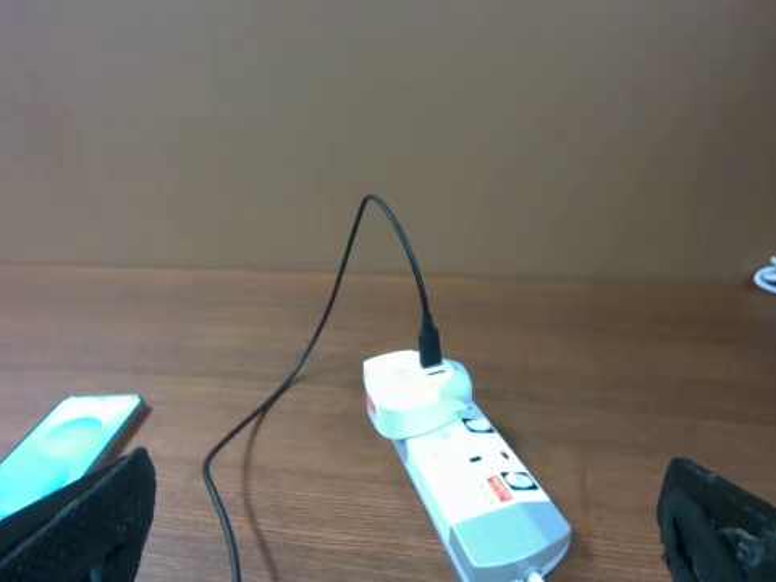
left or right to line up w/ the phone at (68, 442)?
Left.

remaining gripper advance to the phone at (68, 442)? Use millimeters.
Roughly 220 mm.

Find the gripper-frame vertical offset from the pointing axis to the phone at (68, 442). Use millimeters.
183 mm down.

